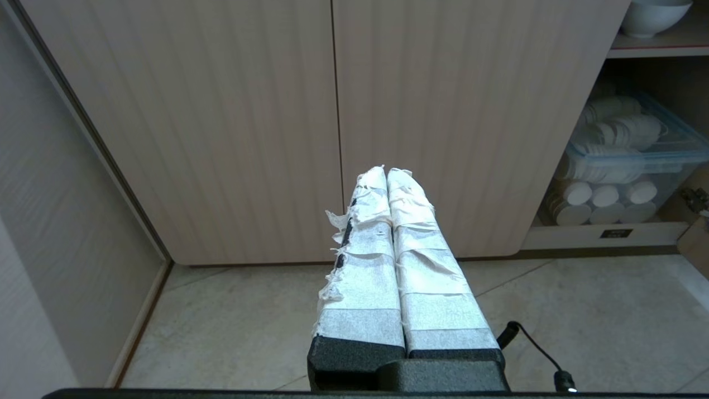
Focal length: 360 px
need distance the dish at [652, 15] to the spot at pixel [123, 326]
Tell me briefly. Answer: They're about 119.9 cm apart.
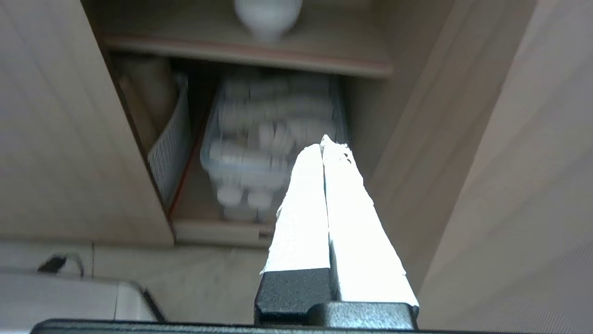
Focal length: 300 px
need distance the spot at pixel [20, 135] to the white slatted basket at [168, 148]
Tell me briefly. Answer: They're about 27.1 cm apart.
